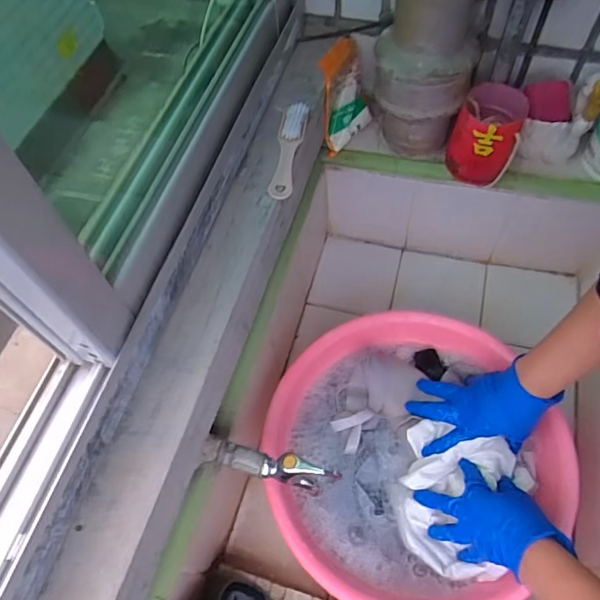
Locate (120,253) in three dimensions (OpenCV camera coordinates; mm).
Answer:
(-168, -43, 477)

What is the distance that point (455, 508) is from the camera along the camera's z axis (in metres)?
0.605

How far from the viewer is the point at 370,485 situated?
66.7 cm

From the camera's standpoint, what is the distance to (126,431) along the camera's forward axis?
0.501 metres

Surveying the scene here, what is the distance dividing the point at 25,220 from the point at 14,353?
263 mm

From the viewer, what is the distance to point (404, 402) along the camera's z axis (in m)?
0.720

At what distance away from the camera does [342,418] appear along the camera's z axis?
27.65 inches

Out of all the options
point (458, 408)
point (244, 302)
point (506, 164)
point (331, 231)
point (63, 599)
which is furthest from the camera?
point (331, 231)

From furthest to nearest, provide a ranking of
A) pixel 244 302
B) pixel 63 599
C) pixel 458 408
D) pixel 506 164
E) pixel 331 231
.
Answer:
pixel 331 231, pixel 506 164, pixel 458 408, pixel 244 302, pixel 63 599

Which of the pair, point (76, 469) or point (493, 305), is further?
point (493, 305)

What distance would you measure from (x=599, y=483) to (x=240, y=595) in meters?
0.476

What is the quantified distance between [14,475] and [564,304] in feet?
2.820

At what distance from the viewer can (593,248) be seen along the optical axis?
2.834 ft

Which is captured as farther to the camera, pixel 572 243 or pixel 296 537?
pixel 572 243

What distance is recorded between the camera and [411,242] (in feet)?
3.183

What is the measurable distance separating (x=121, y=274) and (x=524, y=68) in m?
0.679

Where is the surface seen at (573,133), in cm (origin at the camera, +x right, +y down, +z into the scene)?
(40.6, -24.8, 75.4)

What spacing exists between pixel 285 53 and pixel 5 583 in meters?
0.718

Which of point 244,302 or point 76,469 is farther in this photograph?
point 244,302

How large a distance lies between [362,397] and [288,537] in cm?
21.4

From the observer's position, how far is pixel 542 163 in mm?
805

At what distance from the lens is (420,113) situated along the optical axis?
735 millimetres

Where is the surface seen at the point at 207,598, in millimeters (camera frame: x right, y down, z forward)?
(-120, 387, 657)
